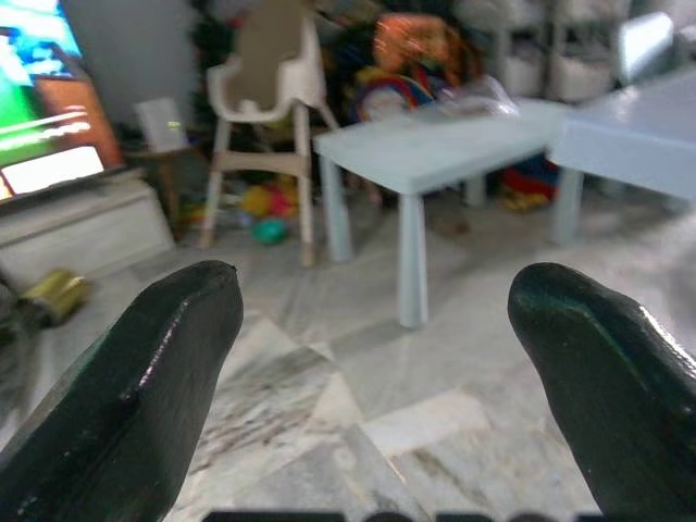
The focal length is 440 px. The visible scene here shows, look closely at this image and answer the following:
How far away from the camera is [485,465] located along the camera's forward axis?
88.8 centimetres

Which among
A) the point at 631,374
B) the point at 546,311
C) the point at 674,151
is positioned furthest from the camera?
the point at 674,151

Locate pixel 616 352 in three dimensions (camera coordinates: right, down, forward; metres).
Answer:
(0.041, 0.014, 0.068)

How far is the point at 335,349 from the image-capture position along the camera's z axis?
120.6 cm

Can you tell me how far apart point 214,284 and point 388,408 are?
100.7 centimetres

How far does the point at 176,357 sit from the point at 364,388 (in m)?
1.056

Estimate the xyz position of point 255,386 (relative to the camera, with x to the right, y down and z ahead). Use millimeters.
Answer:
(-245, 322, 1128)

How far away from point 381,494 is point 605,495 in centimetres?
89.4

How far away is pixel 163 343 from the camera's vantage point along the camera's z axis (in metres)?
0.066

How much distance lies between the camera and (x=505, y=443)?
36.34 inches

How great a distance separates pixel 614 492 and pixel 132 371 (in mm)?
76

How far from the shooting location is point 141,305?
75 mm

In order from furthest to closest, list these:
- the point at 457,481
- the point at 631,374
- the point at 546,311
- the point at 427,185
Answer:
the point at 427,185 → the point at 457,481 → the point at 546,311 → the point at 631,374

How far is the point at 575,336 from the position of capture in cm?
7.9

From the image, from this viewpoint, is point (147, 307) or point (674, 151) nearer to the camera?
point (147, 307)

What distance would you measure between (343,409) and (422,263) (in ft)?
1.339

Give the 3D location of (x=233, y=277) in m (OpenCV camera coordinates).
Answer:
(-0.026, 0.004, 0.098)

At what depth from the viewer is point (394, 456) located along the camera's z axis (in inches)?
36.52

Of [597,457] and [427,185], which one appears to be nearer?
[597,457]

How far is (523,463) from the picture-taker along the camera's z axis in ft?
2.892

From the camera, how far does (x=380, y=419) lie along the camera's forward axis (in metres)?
1.004

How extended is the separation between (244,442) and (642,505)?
1.042 meters

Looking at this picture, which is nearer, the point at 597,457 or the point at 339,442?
the point at 597,457
